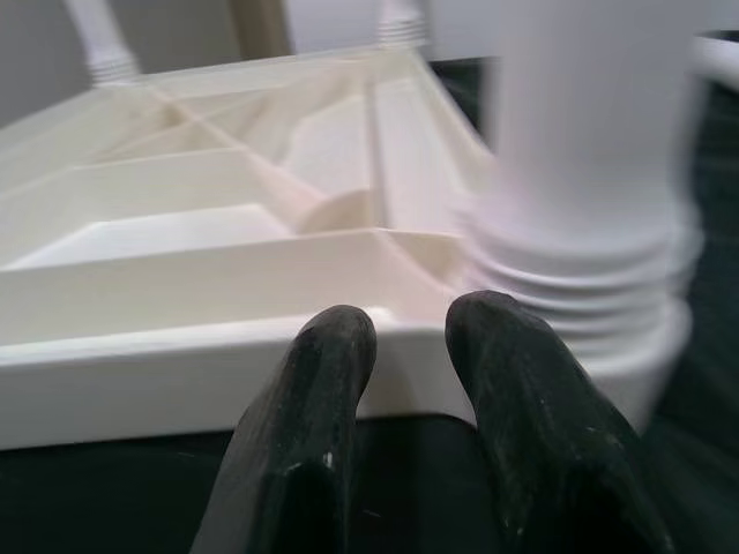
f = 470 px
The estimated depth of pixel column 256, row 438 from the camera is 6.2 centimetres.
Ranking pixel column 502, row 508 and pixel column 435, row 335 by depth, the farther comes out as pixel column 435, row 335.
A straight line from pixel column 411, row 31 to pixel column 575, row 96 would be 45.5 centimetres long.
